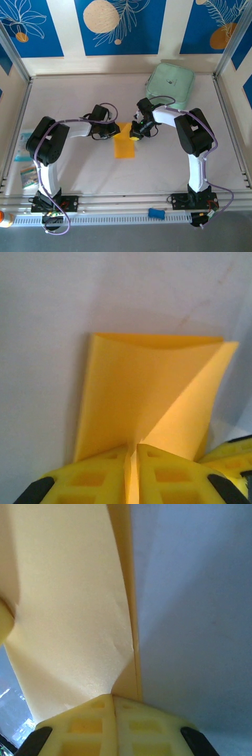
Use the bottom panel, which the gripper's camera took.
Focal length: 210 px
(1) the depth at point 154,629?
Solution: about 6.4 centimetres
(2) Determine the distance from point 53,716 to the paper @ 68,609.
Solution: about 9.4 centimetres
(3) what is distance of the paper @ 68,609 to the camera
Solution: about 8.0 centimetres
